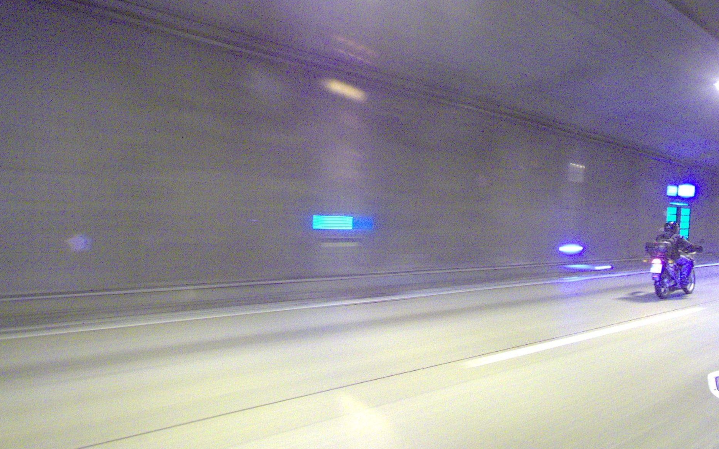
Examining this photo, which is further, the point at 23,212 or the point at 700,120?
the point at 700,120

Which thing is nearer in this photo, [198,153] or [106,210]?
[106,210]

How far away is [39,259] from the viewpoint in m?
6.26

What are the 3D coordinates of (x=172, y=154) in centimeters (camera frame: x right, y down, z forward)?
(-355, -128, 718)

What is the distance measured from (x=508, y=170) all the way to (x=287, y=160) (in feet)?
25.2

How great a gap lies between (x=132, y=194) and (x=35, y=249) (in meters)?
1.64

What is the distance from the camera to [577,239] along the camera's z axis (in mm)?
15001

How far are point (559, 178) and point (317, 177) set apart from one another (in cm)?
995

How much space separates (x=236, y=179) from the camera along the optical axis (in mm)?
7859

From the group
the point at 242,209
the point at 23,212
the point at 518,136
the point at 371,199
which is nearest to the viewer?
the point at 23,212

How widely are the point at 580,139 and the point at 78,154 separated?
51.8 feet

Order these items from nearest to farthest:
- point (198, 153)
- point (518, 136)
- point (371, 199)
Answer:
point (198, 153) → point (371, 199) → point (518, 136)

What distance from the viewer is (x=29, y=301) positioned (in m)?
6.14

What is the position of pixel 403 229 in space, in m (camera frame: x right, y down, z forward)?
(1.19, 0.14, 10.25)

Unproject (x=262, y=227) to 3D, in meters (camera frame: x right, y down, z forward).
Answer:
(-2.10, 0.07, 8.20)

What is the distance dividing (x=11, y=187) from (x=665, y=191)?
986 inches

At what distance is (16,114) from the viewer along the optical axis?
600 centimetres

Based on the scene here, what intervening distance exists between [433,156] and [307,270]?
4.77 m

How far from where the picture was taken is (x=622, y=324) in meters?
6.00

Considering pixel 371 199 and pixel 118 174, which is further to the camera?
pixel 371 199

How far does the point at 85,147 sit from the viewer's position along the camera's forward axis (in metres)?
6.48

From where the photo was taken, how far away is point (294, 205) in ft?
28.0

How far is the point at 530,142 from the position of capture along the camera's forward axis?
42.9 ft
